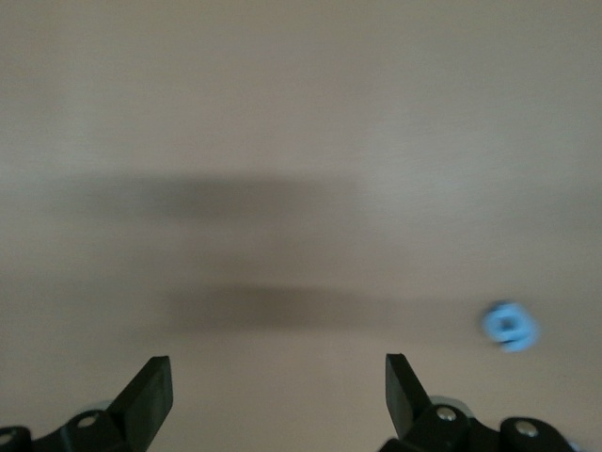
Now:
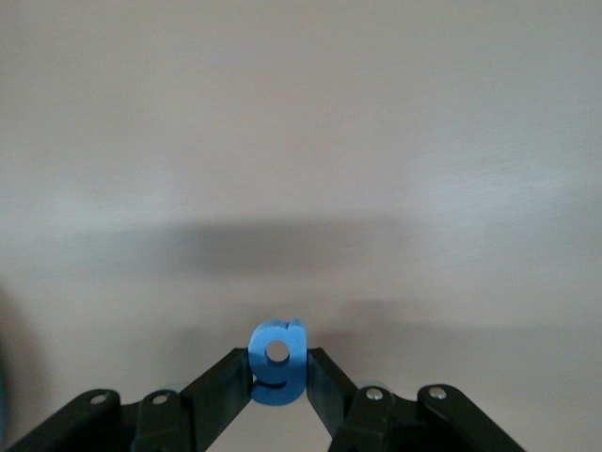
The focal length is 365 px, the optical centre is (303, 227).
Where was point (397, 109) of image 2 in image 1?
[305, 116]
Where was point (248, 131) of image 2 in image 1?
[187, 121]
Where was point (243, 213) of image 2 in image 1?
[180, 188]
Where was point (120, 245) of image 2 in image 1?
[77, 207]
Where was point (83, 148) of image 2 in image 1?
[43, 122]
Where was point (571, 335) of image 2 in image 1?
[415, 294]
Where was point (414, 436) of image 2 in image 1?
on the gripper
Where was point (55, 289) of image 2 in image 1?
[19, 240]
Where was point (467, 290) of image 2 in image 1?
[347, 259]
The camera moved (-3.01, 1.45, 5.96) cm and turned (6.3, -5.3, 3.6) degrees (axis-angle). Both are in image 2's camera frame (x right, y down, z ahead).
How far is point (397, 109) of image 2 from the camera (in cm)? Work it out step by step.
In image 1: (305, 116)
Lens distortion: small
Without the rotation = (305, 116) rotated by (-6.3, 5.3, -3.6) degrees = (333, 157)
Shift in x = 333 - 397 = -64 px
Pixels from centre = 333 - 303 = 30 px
Depth = (focal length · move right - pixels from centre · move ahead) / shift = (365 · (-3.01) - 30 · 5.96) / (-64) = (-1098.65 - 178.8) / (-64) = -1277.45 / (-64) = 20.0 cm
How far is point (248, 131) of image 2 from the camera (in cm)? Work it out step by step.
In image 1: (187, 121)
Lens distortion: small
Without the rotation = (187, 121) rotated by (-6.3, 5.3, -3.6) degrees = (221, 171)
Shift in y = 171 - 131 = 40 px
Pixels from centre = 171 - 227 = -56 px
Depth = (focal length · move down - pixels from centre · move ahead) / shift = (365 · 1.45 - (-56) · 5.96) / 40 = (529.25 - (-333.76)) / 40 = 863.01 / 40 = 21.6 cm
